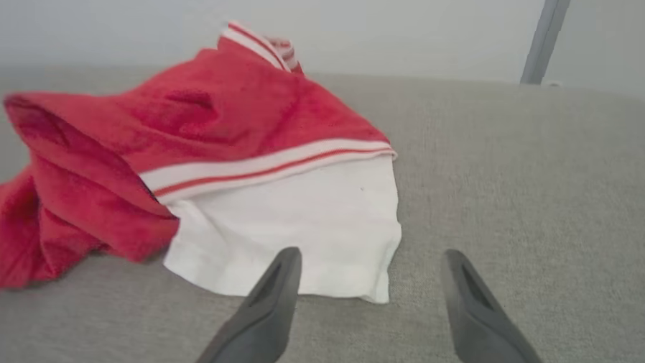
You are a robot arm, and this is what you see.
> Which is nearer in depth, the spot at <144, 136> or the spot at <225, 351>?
the spot at <225, 351>
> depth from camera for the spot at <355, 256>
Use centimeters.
19.6 cm
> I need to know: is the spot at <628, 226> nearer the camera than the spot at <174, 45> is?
yes
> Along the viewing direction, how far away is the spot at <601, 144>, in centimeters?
26.7 cm
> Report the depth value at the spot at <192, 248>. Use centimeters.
20.6 cm
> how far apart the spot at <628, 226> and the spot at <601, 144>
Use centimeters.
9.2 cm
